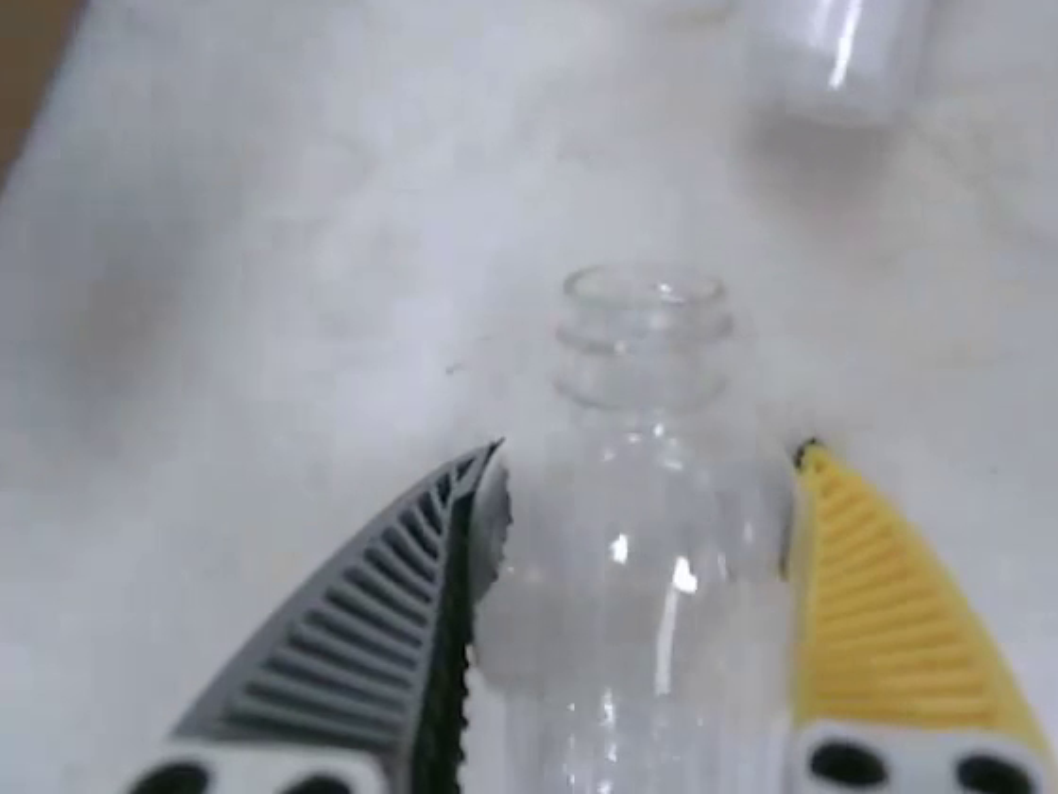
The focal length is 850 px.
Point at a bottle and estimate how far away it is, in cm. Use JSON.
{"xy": [631, 511], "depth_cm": 12.3}
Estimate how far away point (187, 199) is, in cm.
14.1
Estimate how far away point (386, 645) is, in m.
0.09
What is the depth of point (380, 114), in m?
0.13
